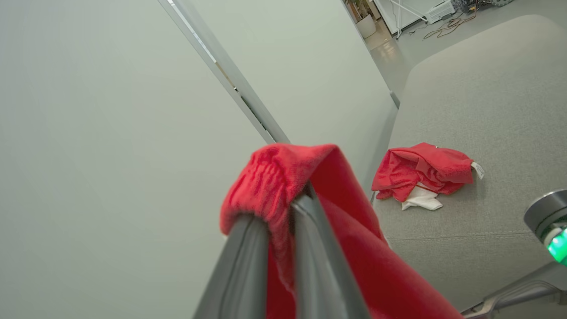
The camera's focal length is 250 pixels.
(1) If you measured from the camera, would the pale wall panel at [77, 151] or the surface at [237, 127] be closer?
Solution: The pale wall panel at [77, 151] is closest.
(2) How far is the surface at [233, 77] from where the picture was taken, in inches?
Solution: Somewhere near 27.4 inches.
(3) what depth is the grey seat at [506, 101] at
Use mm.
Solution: The grey seat at [506, 101] sits about 590 millimetres away.
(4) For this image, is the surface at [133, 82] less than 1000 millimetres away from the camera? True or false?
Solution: True.
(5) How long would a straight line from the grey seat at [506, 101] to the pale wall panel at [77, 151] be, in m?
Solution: The distance is about 0.935 metres.
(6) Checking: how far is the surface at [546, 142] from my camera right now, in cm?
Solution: 44.4 centimetres.
